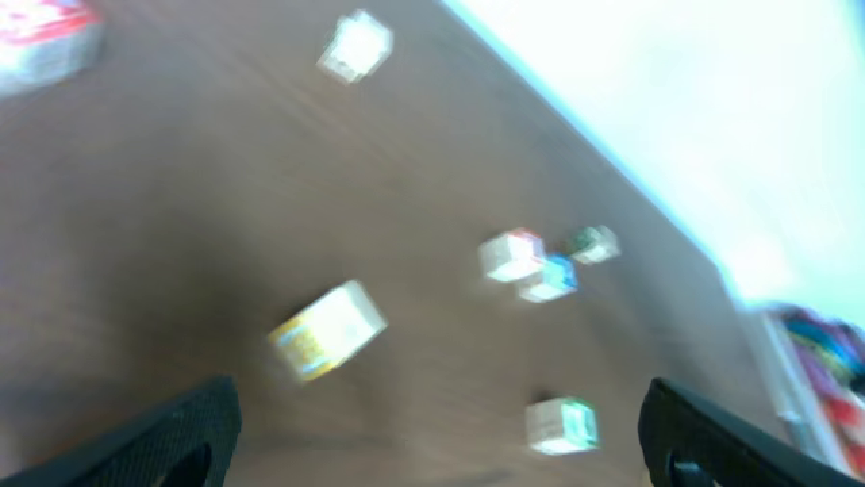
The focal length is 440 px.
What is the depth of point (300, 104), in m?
0.298
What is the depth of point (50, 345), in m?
0.157
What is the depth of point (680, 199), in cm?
85.6
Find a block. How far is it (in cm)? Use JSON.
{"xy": [560, 418], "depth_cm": 30.4}
